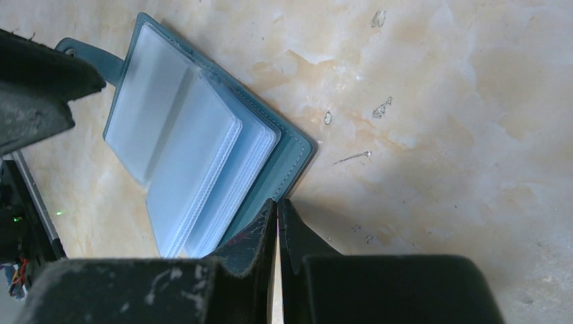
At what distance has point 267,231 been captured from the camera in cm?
10.2

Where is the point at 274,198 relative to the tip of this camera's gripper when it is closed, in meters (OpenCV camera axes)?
(-0.002, -0.003, 0.001)

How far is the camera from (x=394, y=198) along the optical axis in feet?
0.407

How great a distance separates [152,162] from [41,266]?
0.798 feet

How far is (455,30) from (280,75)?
0.080m

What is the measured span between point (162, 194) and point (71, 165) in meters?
0.186

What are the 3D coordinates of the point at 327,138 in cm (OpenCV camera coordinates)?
(1.9, -1.2, 14.0)

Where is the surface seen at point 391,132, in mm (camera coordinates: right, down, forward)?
(44, -13, 124)

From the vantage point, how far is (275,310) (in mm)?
96

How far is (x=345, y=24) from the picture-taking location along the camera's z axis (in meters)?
0.132

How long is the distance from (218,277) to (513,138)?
0.371ft

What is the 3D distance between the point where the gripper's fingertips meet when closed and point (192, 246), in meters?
0.059

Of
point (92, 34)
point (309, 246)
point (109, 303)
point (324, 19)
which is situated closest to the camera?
point (109, 303)

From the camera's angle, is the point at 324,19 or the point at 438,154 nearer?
the point at 438,154

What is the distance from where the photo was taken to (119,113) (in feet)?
0.702

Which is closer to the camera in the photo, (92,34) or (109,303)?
(109,303)

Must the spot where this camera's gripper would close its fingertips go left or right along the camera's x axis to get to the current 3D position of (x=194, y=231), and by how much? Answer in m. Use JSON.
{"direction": "left", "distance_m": 0.047}

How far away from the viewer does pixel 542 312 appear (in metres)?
0.099

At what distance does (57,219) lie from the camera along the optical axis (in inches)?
12.50

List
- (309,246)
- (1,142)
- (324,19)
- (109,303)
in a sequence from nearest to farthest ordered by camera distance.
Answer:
(109,303)
(309,246)
(1,142)
(324,19)

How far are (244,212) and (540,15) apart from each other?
14.6cm

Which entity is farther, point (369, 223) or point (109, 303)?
point (369, 223)

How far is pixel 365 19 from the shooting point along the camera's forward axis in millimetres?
128

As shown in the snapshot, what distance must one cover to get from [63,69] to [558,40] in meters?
0.192

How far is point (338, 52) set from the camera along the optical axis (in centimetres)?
13.5

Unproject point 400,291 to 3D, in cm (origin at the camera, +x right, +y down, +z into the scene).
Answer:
(1.2, 1.4, 3.1)

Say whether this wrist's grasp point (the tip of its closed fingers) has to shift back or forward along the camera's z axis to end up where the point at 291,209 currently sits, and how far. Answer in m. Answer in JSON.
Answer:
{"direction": "back", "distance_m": 0.025}
